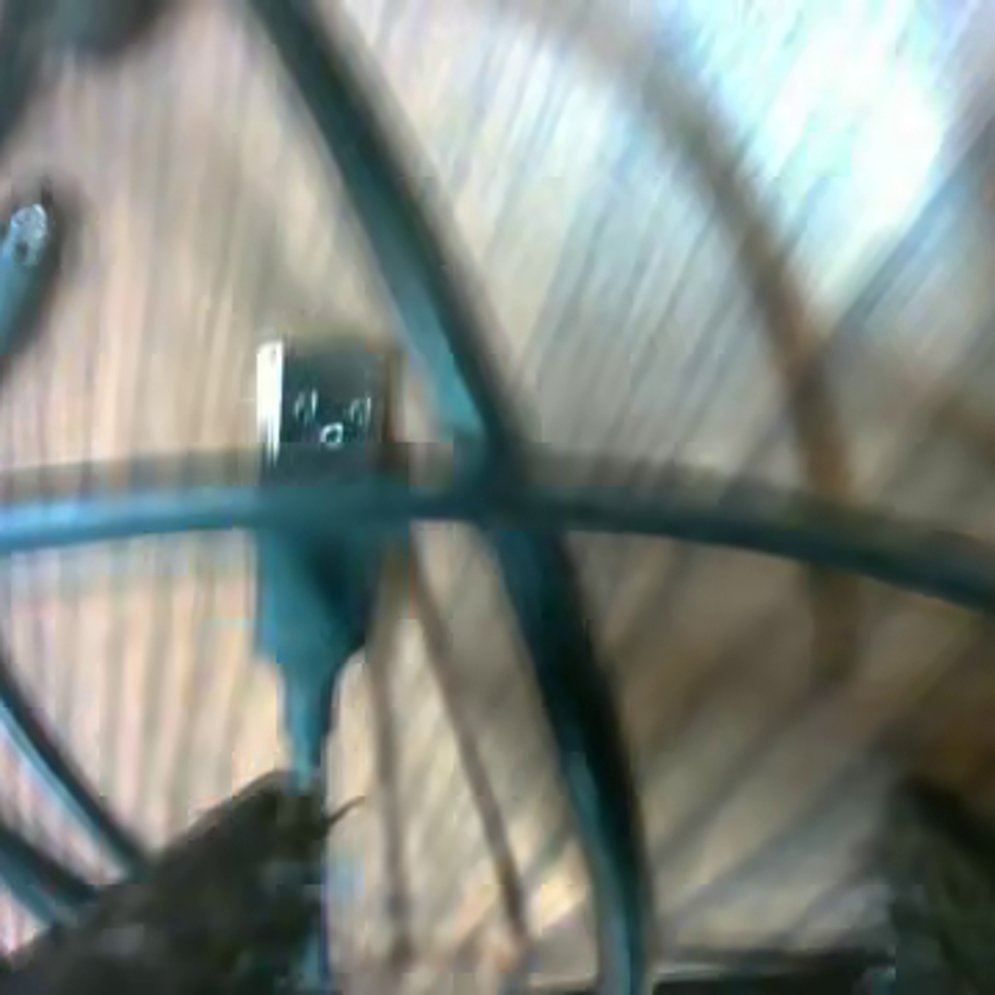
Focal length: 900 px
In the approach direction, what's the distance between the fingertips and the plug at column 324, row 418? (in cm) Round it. about 3 centimeters
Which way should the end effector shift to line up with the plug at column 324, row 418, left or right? left
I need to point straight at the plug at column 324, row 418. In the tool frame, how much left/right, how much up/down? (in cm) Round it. 4 centimeters left; 3 centimeters up
